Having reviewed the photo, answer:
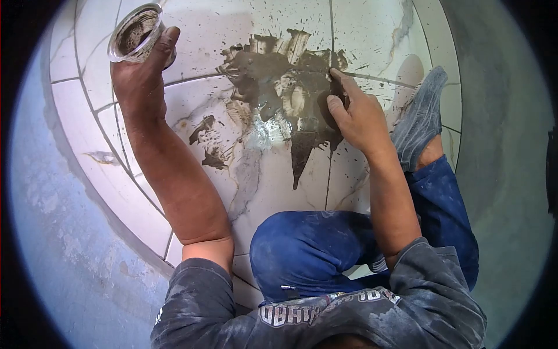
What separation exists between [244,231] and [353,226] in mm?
256

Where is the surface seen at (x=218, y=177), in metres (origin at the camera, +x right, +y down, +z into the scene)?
(-0.121, 0.009, 0.308)

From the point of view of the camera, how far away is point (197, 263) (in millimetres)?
207

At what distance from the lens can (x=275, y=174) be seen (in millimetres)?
338

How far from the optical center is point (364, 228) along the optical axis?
426 mm

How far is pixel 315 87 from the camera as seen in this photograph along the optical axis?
0.28 metres

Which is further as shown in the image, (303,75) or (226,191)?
(226,191)

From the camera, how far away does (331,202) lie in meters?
0.41

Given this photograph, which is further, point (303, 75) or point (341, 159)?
point (341, 159)

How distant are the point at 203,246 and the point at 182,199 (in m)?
0.08

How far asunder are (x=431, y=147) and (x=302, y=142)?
275 millimetres

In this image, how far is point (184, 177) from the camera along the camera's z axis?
0.21 meters

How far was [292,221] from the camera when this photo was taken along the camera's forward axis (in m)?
0.29

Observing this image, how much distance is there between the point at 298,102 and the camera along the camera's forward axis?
0.29 meters

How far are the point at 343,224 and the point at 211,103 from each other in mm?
344

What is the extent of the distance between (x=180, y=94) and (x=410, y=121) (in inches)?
16.74

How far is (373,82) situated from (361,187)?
24.9 cm

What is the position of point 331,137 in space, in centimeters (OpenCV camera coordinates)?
(8.9, -6.8, 33.5)

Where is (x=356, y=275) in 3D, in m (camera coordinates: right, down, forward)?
(0.326, 0.477, 0.690)

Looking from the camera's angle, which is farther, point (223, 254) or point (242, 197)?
point (242, 197)

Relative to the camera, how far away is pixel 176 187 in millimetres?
199
